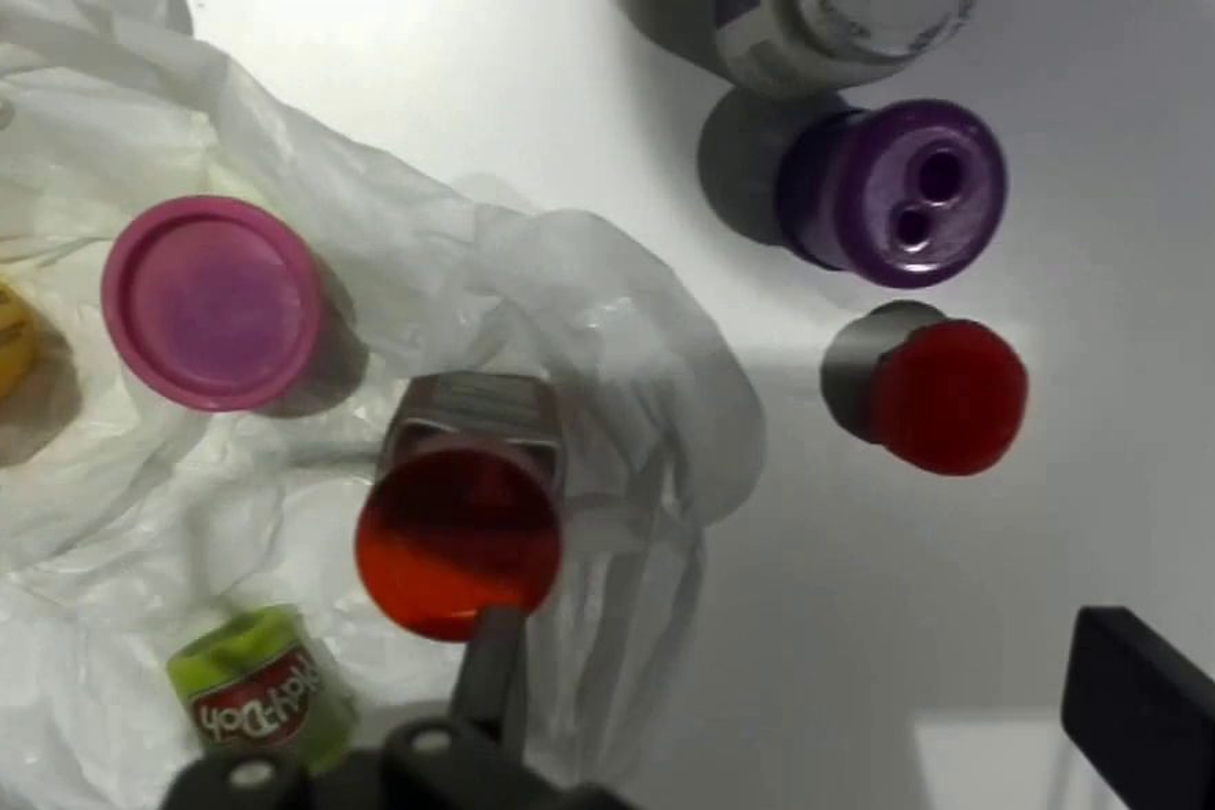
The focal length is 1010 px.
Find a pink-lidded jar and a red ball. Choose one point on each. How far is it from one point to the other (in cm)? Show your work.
Pink-lidded jar: at (211, 303), depth ~ 24.5 cm
Red ball: at (948, 397), depth ~ 28.7 cm
Difference in the image plane ~ 19.3 cm
Depth difference = 28.7 - 24.5 = 4.2 cm
Straight-line distance = sqrt(difference in the image plane**2 + depth difference**2) = sqrt(19.3**2 + 4.2**2) = 19.8 cm
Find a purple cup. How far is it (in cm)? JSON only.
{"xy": [896, 193], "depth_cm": 24.8}
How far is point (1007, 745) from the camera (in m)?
0.378
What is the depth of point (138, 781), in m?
0.330
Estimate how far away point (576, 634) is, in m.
0.314
